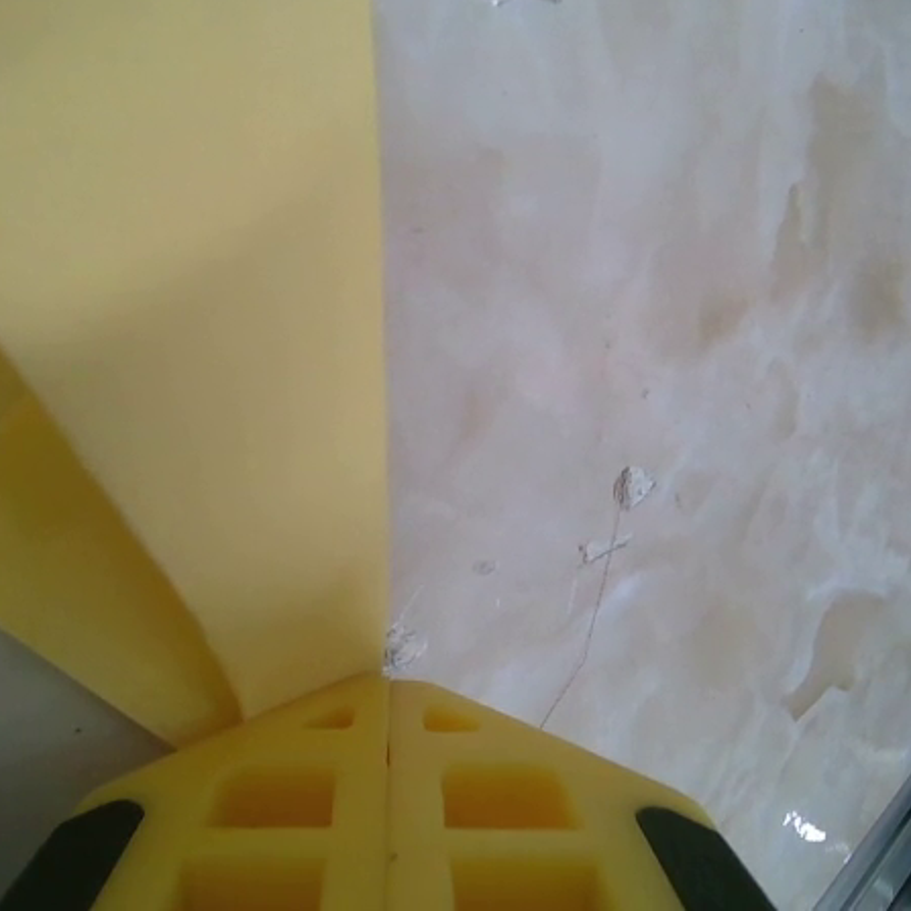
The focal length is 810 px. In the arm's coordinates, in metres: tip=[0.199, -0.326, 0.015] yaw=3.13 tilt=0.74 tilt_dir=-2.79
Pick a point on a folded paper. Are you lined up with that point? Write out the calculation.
Folded paper: pixel (153, 239)
Where the gripper would land, going straight down: (372, 708)
Offset right in the image ≈ -0.026 m
Offset up in the image ≈ 0.054 m
Image right, in the arm's axes = (cos(yaw), sin(yaw)) = (cos(3.13), sin(3.13)) = (-1.000, 0.012)
Image up, in the arm's axes = (-sin(yaw), cos(yaw)) = (-0.012, -1.000)
Move = offset right * image right + offset up * image up = -0.026 * (-1.000, 0.012) + 0.054 * (-0.012, -1.000) = (0.025, -0.054) m
Goal = tip + move = (0.199, -0.326) + (0.025, -0.054) = (0.224, -0.380) m
Distance to move = sqrt(0.025^2 + (-0.054)^2) = 0.060 m
Lined up (within 0.02 m)? 0.060 >= 0.02, so no
